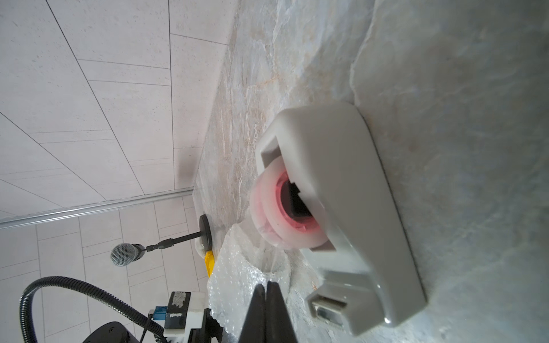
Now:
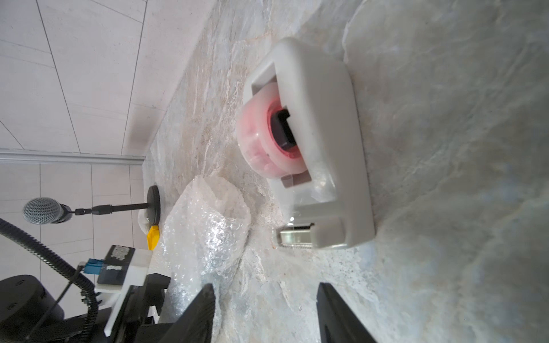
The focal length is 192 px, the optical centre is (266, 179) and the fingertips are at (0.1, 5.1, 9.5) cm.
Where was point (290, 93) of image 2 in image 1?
[295, 170]
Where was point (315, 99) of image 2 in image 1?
[323, 170]
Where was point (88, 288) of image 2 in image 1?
[159, 332]
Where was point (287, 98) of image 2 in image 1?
[292, 175]
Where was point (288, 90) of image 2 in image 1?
[292, 167]
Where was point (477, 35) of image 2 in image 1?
[524, 70]
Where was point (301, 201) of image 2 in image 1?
[330, 267]
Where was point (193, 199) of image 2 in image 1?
[233, 251]
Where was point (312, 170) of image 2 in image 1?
[334, 241]
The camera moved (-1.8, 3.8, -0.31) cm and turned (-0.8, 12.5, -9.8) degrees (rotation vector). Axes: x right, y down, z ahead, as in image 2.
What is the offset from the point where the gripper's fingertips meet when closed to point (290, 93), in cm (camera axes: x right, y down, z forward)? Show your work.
Same point in image 1: (295, 170)
Lens distortion: small
Corrected for the turn = (295, 170) rotated by (0.8, -12.5, 9.8) degrees = (254, 169)
Disparity in y = 169 - 93 = 76 px
Pixels from centre = 169 - 179 = -10 px
Depth = (focal length * move down - pixels from centre * move ahead) / disparity = (192 * 3.8 - (-10) * (-0.31)) / 76 = (729.6 - 3.1) / 76 = 726.5 / 76 = 9.6 cm
Right of the camera ≈ 1.2 cm
Down from the camera ≈ -4.0 cm
From the fingertips = (right, down, depth) - fingertips = (1.2, -4.0, 9.6) - (0.1, 5.1, 9.5) = (1.1, -9.1, 0.1) cm
If I closed now, would that point be between the fingertips? no
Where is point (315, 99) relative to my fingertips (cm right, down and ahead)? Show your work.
Same point in image 1: (323, 170)
Lens distortion: small
Corrected for the turn = (323, 170) rotated by (0.8, -12.5, 9.8) degrees = (281, 174)
Disparity in y = 174 - 99 = 75 px
Pixels from centre = 174 - 179 = -5 px
Depth = (focal length * move down - pixels from centre * move ahead) / disparity = (192 * 3.8 - (-5) * (-0.31)) / 75 = (729.6 - 1.55) / 75 = 728.05 / 75 = 9.7 cm
Right of the camera ≈ 2.5 cm
Down from the camera ≈ -3.8 cm
From the fingertips = (right, down, depth) - fingertips = (2.5, -3.8, 9.7) - (0.1, 5.1, 9.5) = (2.4, -8.9, 0.2) cm
If I closed now, would that point be between the fingertips? no
